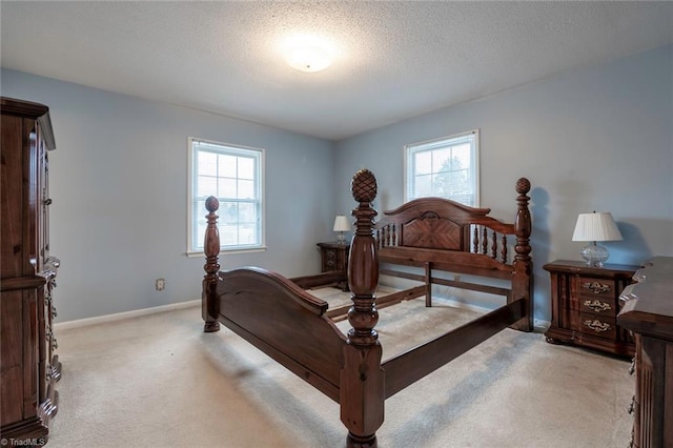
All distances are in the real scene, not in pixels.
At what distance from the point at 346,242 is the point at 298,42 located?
326 cm

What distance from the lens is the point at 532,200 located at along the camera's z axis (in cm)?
317

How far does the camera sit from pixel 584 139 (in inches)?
112

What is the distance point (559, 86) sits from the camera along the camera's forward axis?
9.78 ft

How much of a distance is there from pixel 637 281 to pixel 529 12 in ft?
5.96

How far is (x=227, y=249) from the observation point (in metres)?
4.12

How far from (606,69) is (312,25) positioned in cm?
268

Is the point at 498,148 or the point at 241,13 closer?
the point at 241,13

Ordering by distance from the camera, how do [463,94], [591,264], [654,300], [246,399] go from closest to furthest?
[654,300]
[246,399]
[591,264]
[463,94]

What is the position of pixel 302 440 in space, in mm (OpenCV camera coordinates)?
(-169, 1069, 1495)

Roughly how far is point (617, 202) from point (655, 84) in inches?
39.2

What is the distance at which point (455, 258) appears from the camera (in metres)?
3.49

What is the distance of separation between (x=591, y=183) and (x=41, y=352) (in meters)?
4.18

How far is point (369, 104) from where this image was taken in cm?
371

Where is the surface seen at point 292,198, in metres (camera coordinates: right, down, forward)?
(-0.70, -0.41, 4.86)

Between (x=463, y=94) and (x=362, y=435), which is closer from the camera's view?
(x=362, y=435)

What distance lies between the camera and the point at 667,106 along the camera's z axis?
247 centimetres

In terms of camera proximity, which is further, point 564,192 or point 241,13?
point 564,192

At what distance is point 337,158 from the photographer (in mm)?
5418

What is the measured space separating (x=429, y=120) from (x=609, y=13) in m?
2.05

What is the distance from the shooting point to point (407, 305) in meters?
3.83

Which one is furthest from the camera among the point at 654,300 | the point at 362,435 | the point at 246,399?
the point at 246,399

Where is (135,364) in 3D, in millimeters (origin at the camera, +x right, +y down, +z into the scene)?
(-1512, 1054, 2270)
